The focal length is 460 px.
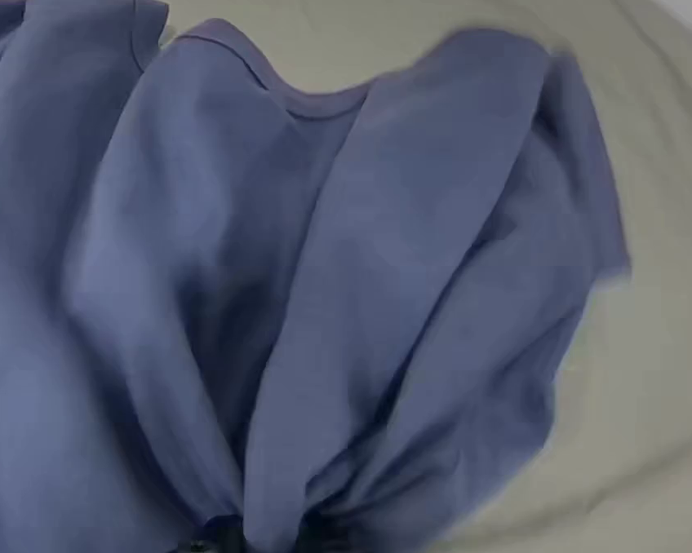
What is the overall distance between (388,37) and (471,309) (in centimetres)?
22.4

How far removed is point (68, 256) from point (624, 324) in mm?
234

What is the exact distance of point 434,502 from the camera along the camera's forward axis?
116mm

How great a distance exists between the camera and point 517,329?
136mm

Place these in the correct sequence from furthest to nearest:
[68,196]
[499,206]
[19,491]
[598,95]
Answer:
[598,95] > [499,206] > [68,196] > [19,491]

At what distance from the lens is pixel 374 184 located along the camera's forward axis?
146 mm

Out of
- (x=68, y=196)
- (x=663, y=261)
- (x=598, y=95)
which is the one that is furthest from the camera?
(x=598, y=95)

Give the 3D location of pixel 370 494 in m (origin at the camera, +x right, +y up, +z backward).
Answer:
(0.008, -0.056, -0.111)

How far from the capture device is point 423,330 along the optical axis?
12.8cm

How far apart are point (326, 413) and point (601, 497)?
12.2 cm

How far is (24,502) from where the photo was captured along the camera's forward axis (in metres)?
0.087

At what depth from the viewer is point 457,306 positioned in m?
0.131

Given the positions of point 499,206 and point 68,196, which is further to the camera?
point 499,206

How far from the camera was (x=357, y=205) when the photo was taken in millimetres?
142

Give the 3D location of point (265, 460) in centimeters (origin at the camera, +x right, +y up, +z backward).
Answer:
(-1.8, -4.2, -9.9)

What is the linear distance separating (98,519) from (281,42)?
249 millimetres

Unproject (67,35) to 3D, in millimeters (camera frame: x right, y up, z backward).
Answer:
(-108, 102, -149)

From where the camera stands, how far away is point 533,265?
0.477ft

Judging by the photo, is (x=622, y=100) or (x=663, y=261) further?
(x=622, y=100)

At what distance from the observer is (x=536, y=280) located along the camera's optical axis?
0.472 feet

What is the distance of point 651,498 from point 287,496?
162 millimetres

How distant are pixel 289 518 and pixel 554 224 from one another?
5.00 inches
